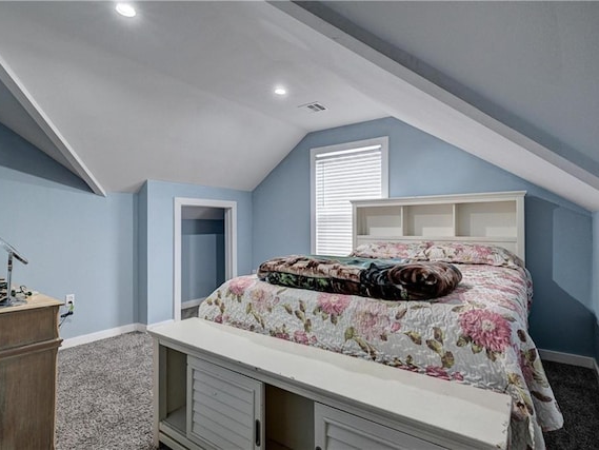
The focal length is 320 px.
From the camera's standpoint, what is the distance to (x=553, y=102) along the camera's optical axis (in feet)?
2.98

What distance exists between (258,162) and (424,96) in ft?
10.6

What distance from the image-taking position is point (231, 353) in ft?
4.87

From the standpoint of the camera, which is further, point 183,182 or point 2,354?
point 183,182

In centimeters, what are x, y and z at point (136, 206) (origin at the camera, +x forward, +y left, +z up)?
(370, 185, 21)

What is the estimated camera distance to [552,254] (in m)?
2.84

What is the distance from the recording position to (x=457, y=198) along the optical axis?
3.00 meters

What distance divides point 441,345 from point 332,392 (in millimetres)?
469

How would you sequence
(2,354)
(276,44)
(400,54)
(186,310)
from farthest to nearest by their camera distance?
(186,310)
(276,44)
(2,354)
(400,54)

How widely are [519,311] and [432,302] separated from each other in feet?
1.34

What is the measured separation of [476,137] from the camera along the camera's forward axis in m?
1.84

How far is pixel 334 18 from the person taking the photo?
101cm

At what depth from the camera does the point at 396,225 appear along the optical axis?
3.55m

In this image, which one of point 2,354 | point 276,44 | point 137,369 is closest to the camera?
point 2,354

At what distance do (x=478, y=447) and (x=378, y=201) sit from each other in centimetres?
280

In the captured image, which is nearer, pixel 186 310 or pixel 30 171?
pixel 30 171

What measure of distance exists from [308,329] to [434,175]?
2.50 metres

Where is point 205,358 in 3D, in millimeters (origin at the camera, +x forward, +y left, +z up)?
(1567, 450, -644)

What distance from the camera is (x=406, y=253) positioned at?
2.99 m

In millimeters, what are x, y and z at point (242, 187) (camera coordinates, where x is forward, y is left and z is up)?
(4644, 810, 542)

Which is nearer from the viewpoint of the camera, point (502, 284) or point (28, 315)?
point (28, 315)

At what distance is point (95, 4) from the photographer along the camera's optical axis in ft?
5.96

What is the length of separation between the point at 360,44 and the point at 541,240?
9.21 ft
